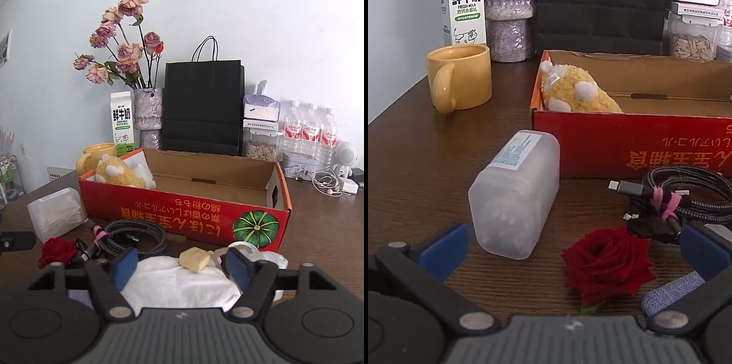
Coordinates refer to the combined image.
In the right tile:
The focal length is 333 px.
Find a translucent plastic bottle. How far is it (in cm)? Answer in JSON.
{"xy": [514, 196], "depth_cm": 20.2}
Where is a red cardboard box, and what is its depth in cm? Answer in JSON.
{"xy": [666, 152], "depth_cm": 30.5}
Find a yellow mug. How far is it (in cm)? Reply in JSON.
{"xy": [461, 81], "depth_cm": 43.9}
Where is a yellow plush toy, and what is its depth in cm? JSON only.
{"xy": [577, 93], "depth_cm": 31.2}
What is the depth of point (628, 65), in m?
0.496
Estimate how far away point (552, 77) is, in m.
0.315
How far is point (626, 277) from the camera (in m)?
0.190
